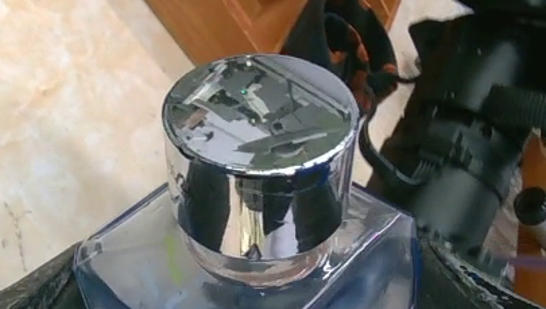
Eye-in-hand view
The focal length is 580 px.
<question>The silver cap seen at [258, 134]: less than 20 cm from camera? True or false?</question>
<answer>true</answer>
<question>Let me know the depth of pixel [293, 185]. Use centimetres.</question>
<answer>9.4 cm</answer>
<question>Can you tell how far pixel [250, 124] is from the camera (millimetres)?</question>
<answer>100 mm</answer>
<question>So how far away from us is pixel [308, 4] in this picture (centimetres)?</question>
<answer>37.2 cm</answer>
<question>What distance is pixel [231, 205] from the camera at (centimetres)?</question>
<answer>9.8 cm</answer>
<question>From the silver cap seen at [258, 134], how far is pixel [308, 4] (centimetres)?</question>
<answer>29.0 cm</answer>
